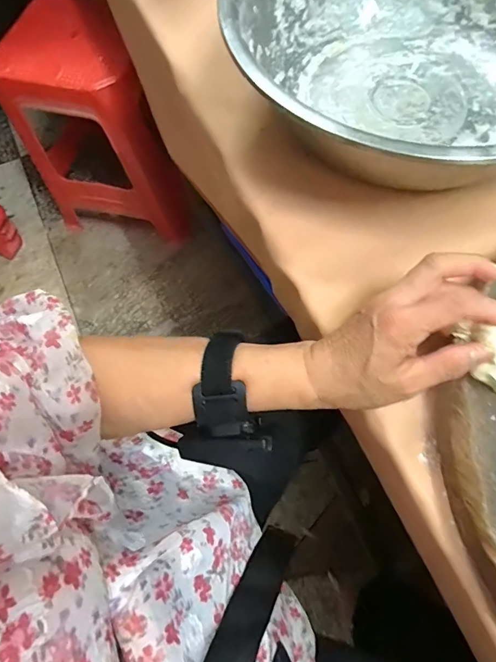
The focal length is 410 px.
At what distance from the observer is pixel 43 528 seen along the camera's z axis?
190 millimetres

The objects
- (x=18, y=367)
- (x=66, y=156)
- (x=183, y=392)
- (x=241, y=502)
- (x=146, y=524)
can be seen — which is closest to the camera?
(x=18, y=367)

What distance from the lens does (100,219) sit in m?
1.22

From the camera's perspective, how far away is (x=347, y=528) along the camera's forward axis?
88.3cm

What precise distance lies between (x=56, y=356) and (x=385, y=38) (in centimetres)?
47.5

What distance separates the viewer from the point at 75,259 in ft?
3.99

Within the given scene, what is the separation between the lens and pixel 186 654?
0.846 ft

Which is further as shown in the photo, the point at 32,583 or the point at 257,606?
the point at 257,606

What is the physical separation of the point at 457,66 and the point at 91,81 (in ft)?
2.30

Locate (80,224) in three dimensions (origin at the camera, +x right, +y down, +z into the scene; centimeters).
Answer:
(-48.1, -31.8, 124.0)

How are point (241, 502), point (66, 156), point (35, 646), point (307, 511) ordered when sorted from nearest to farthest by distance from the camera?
point (35, 646) < point (241, 502) < point (307, 511) < point (66, 156)

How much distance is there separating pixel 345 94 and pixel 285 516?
0.84 m

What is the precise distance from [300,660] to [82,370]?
0.942 ft

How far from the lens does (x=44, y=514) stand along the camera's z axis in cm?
19.2

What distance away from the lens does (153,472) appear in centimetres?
37.5

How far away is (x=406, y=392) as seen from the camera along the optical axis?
248mm

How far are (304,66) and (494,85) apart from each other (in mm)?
206

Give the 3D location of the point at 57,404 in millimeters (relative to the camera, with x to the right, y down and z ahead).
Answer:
(-108, 42, 256)

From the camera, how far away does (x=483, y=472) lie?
0.24m

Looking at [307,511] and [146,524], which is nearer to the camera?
[146,524]

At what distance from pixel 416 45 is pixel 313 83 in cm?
13.4

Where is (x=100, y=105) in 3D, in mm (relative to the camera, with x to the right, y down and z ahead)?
(-294, -463, 843)
